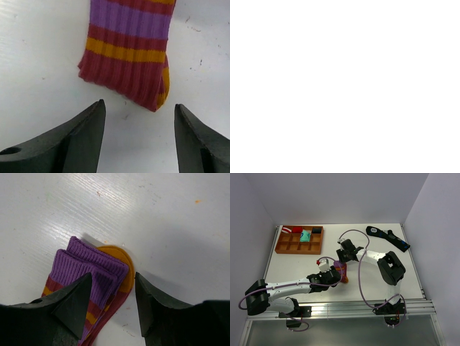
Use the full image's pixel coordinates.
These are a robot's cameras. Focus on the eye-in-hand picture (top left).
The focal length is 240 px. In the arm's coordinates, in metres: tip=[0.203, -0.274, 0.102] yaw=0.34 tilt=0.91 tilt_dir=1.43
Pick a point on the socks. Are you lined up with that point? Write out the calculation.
Socks: pixel (131, 21)
Where the gripper would land if lowered straight down: (92, 88)
Gap right in the image ≈ 0.031 m
Gap up in the image ≈ 0.062 m
Image right, in the arm's axes = (cos(yaw), sin(yaw)) = (cos(0.34), sin(0.34)) = (0.943, 0.333)
Image up, in the arm's axes = (-sin(yaw), cos(yaw)) = (-0.333, 0.943)
Move = gap right × image right + gap up × image up = 0.031 × (0.943, 0.333) + 0.062 × (-0.333, 0.943) = (0.009, 0.069) m
Target = tip + move = (0.203, -0.274) + (0.009, 0.069) = (0.212, -0.205) m
Length of the move = √(0.009² + 0.069²) = 0.070 m
Lined up (within 0.02 m)? 0.070 ≥ 0.02, so no
